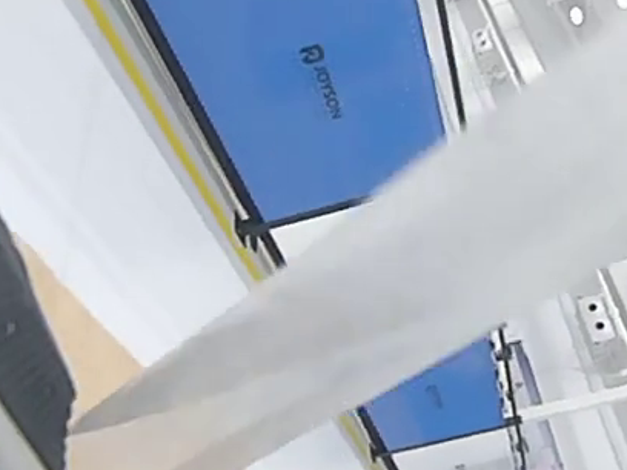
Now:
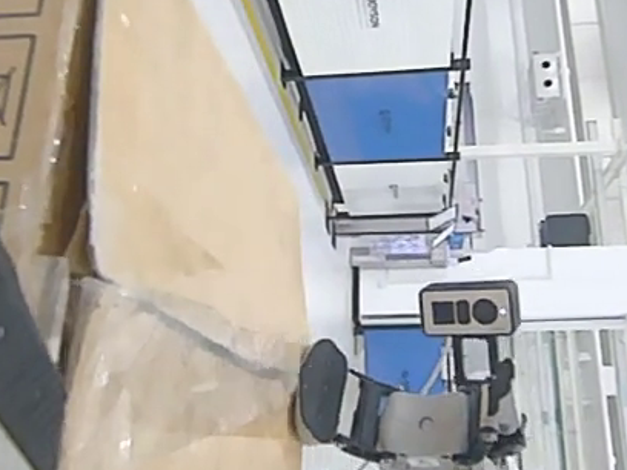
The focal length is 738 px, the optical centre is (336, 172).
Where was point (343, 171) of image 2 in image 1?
[403, 459]
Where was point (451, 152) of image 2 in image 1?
[511, 417]
